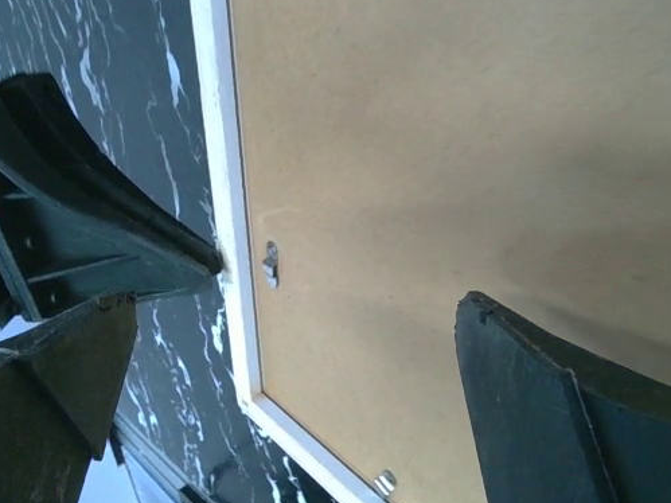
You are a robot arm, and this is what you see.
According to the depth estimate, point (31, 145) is 23.5 cm from the camera.
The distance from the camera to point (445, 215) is 18.4 cm.
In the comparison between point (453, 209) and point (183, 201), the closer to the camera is point (453, 209).
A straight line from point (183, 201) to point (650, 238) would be 25.6 cm long.
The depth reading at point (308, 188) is 22.4 cm.
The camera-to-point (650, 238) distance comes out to 14.1 cm.
